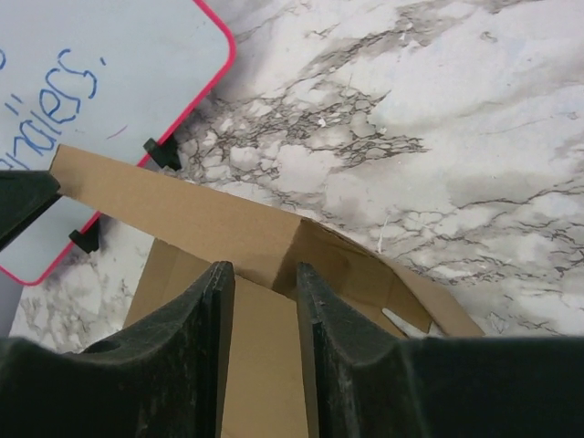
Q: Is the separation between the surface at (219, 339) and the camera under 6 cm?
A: No.
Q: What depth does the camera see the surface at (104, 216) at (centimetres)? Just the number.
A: 47.9
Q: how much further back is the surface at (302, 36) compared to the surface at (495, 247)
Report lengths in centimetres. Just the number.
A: 12.7
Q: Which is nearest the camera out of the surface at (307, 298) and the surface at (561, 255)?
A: surface at (307, 298)
